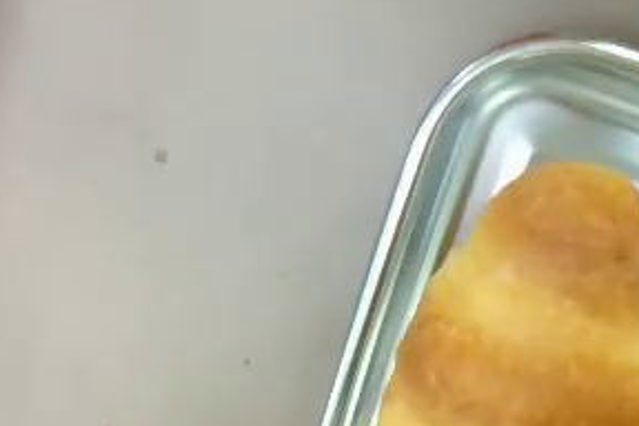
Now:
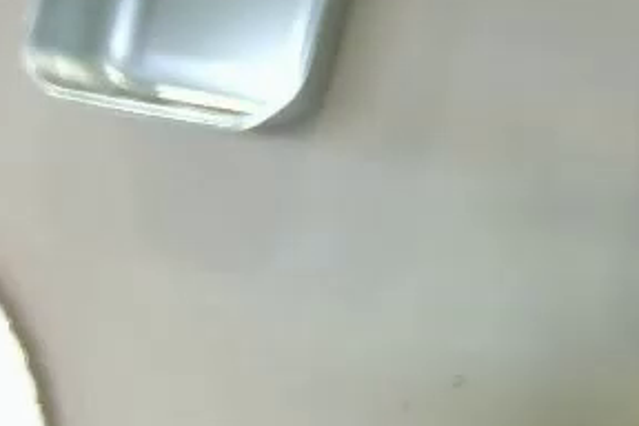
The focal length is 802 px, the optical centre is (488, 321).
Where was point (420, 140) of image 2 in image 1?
out of view
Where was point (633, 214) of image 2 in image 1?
out of view
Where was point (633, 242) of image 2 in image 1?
out of view
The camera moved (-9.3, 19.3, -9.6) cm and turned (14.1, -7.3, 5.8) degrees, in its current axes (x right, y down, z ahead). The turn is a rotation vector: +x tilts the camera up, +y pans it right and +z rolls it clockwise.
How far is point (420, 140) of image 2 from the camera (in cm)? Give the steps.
Same point in image 1: out of view, so can't triangulate
Depth by eye ≈ 32.4 cm
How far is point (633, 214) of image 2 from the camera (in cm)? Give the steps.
Same point in image 1: out of view, so can't triangulate
Depth by eye ≈ 32.2 cm
